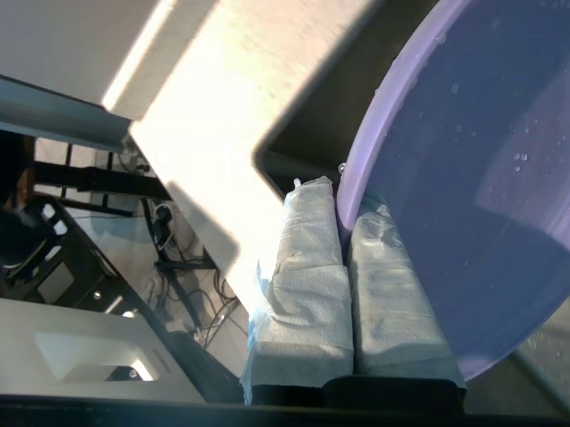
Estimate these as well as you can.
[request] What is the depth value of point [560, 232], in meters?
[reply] 0.200m
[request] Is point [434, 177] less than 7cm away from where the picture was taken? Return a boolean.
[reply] false
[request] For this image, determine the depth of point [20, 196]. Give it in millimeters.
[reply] 742mm
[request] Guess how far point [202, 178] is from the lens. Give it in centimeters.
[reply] 40.8cm
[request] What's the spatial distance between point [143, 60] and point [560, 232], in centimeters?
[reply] 41.4cm
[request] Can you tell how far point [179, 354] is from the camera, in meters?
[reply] 0.522m
